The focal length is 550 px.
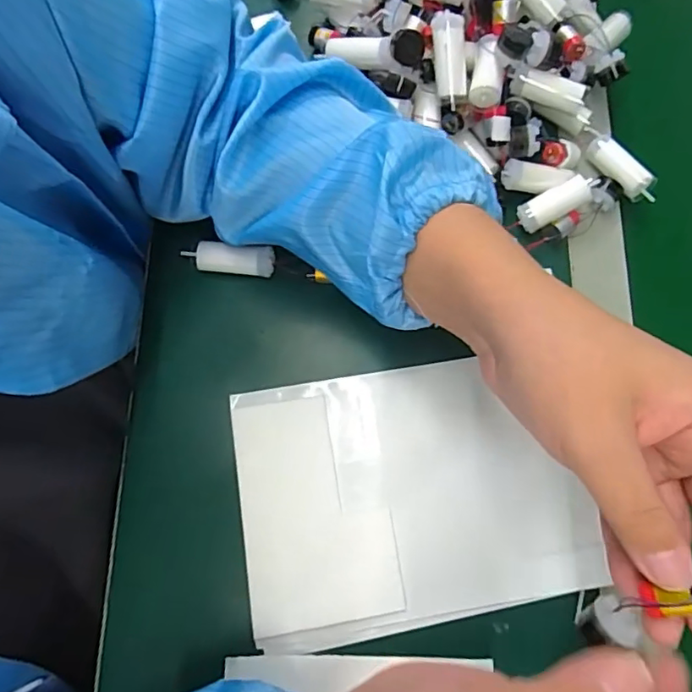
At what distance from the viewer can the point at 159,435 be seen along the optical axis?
368 mm

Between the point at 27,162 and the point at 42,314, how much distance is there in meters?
0.065

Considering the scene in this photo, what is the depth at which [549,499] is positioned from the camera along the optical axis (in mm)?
315

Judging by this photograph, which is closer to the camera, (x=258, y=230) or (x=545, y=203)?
(x=258, y=230)

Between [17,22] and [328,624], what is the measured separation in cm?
32.2

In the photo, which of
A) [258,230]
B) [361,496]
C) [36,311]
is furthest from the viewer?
[361,496]

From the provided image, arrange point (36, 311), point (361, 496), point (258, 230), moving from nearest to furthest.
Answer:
point (36, 311) → point (258, 230) → point (361, 496)

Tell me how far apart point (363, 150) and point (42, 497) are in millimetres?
216

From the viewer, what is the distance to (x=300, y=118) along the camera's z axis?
0.933 ft

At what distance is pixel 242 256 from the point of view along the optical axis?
36.6 cm

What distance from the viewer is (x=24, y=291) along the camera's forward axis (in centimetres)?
24.0

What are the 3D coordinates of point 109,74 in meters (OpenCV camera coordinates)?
(-0.102, -0.119, 0.246)

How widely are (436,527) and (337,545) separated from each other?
0.062 metres

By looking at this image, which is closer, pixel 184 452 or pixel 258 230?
pixel 258 230

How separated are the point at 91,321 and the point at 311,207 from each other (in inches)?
4.98

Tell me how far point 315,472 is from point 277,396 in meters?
0.054

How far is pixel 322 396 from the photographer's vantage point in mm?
357

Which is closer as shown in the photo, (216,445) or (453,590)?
(453,590)

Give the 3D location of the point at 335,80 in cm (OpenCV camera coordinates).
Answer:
(-0.5, -14.7, 30.2)

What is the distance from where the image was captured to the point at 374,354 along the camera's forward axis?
0.364 m

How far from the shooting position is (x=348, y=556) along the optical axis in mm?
336

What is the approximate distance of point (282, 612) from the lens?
0.328 m

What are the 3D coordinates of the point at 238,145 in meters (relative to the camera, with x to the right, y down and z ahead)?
(-0.056, -0.106, 0.294)
